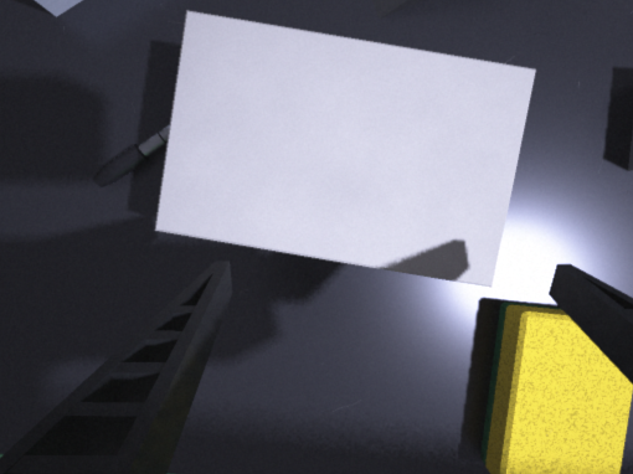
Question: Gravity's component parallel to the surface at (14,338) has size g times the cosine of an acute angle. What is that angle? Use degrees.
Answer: 90 degrees

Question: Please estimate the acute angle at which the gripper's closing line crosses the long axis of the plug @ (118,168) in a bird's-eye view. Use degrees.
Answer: 34 degrees

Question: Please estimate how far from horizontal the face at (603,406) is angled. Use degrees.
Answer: 0 degrees

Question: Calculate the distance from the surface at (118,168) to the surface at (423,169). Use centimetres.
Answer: 14.6 cm

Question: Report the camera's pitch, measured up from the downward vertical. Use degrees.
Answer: 2 degrees

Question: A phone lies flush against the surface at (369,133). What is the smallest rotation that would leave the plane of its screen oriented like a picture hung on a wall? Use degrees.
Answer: 90 degrees

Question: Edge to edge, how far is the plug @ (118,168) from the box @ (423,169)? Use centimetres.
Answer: 1.1 cm

